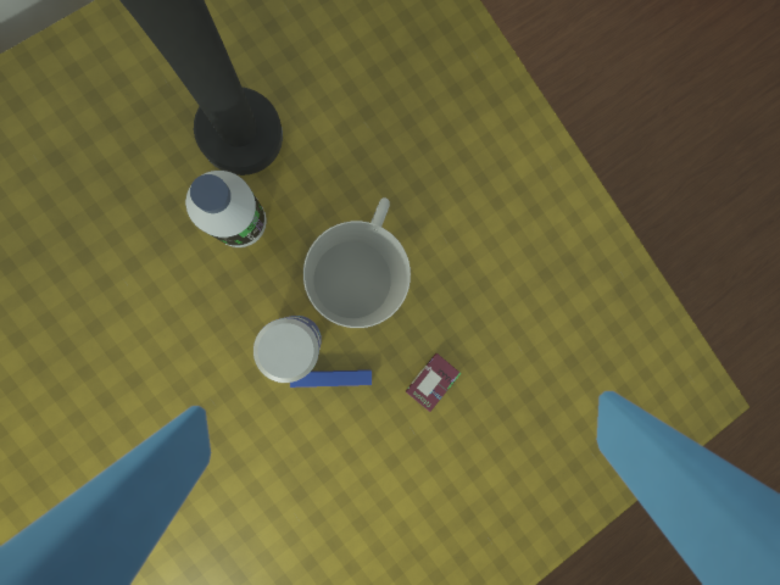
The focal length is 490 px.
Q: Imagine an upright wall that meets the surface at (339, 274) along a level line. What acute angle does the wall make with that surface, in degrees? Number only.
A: 90
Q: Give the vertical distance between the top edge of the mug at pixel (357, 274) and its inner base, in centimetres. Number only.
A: 9
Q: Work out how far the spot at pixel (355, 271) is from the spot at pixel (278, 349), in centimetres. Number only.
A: 16
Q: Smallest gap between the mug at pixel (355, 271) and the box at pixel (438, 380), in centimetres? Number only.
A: 8
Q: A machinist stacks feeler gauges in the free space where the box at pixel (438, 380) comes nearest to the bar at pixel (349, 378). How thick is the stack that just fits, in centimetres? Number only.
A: 4
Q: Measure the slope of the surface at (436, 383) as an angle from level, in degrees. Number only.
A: 0
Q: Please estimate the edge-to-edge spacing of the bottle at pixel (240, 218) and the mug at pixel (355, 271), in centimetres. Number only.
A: 6
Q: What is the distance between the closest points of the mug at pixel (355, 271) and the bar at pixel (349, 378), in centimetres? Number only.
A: 6
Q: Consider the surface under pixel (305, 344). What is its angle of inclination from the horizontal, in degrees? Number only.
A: 1
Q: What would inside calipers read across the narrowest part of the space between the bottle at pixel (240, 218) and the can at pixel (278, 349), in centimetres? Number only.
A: 9
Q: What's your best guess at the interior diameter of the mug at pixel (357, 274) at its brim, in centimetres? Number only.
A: 9
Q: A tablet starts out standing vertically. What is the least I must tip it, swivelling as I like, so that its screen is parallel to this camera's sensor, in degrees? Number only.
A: 83
